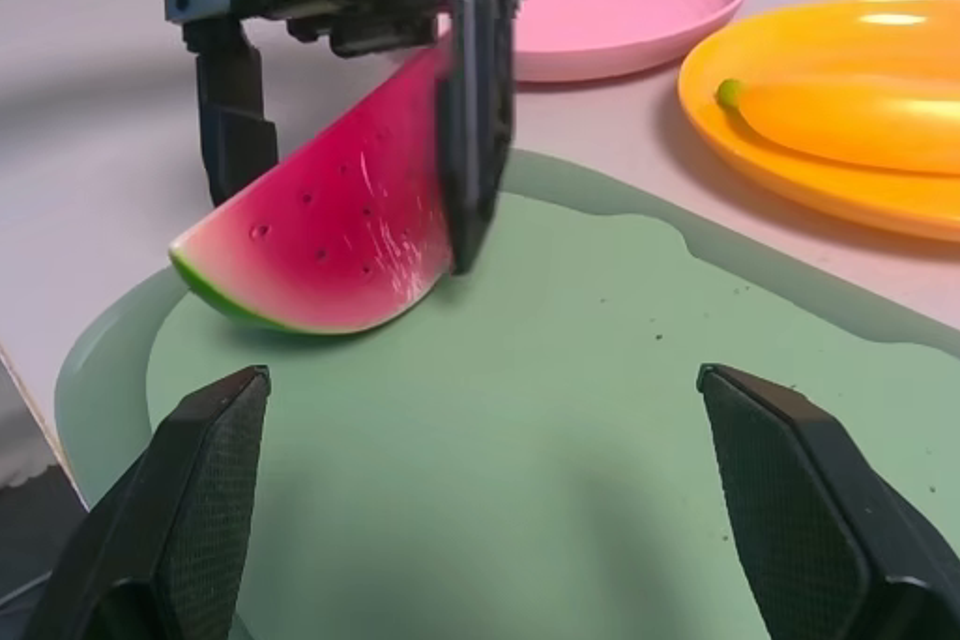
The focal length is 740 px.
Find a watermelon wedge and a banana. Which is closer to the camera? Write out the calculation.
Watermelon wedge: pixel (332, 244), depth ≈ 22.7 cm
Banana: pixel (955, 128), depth ≈ 25.5 cm
Comparison: 22.7 < 25.5
Answer: watermelon wedge
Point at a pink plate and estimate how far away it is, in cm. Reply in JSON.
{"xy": [618, 2], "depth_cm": 42.8}
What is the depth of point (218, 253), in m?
0.205
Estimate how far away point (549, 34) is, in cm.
40.8
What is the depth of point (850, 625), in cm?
8.1
